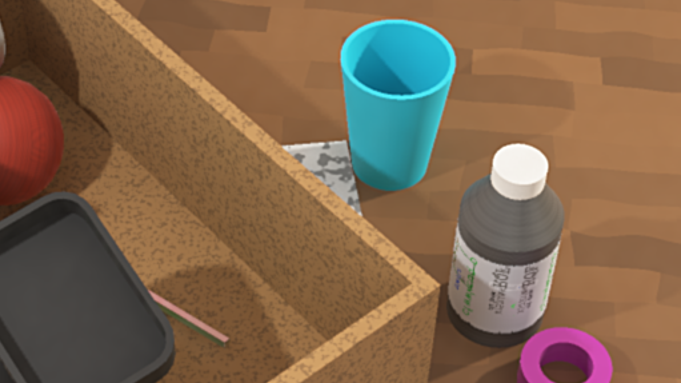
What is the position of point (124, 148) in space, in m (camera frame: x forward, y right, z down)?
(1.049, -0.143, -0.028)

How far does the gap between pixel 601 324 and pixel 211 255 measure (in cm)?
24.6

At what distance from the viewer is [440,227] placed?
1018mm

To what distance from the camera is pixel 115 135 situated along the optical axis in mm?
1050

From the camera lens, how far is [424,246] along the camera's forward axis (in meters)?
1.007

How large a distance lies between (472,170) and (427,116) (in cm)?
8.4

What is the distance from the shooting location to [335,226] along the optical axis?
86.9 centimetres

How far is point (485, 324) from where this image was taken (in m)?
0.940

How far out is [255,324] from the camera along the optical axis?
0.957 meters

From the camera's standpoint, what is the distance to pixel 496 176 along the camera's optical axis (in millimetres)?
876

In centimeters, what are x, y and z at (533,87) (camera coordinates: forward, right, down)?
(110.7, 13.5, -7.3)

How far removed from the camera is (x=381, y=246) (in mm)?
849

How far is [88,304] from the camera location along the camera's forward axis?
84.5 centimetres

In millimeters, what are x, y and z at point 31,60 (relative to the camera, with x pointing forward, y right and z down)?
(1102, -215, -91)
